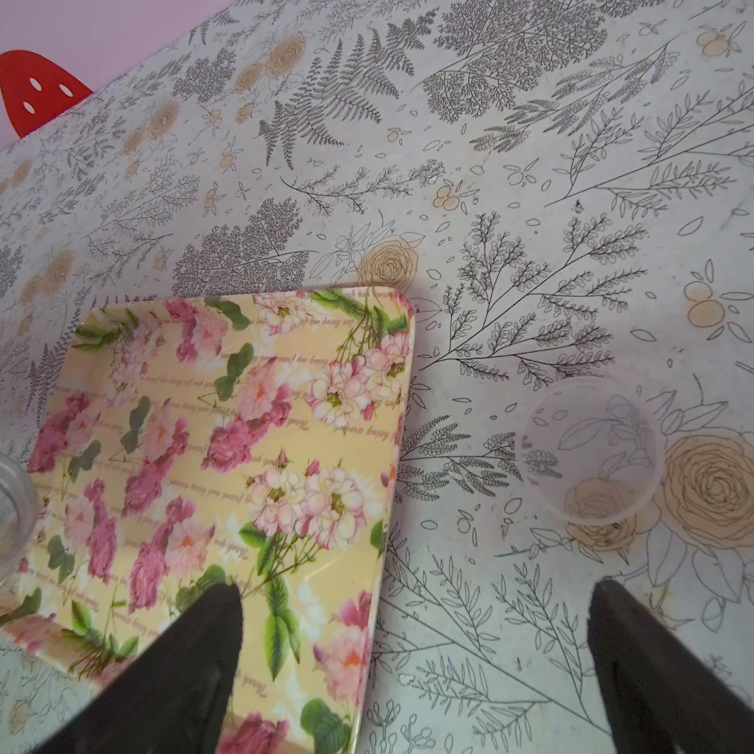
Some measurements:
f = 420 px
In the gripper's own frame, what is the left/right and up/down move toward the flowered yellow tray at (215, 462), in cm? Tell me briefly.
Move the gripper 12.0 centimeters left and 7.2 centimeters down.
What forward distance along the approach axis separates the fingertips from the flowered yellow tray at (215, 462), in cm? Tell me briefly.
I'd say 14.1 centimeters.
